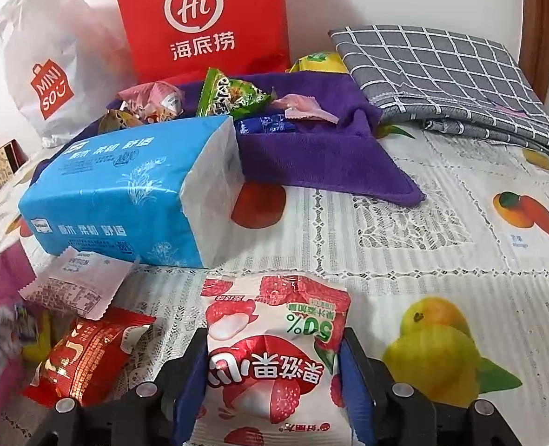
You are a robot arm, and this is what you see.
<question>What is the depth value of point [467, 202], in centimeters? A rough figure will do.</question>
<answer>Its depth is about 18cm.</answer>
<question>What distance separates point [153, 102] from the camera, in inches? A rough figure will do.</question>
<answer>That's 12in.</answer>
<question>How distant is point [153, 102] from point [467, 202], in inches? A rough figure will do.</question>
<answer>They're about 13in apart.</answer>
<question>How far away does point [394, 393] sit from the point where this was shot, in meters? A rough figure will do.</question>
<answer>About 0.07m from the camera.</answer>
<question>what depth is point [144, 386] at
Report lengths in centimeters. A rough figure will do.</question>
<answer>About 7cm from the camera.</answer>
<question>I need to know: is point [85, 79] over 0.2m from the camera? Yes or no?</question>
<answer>yes</answer>
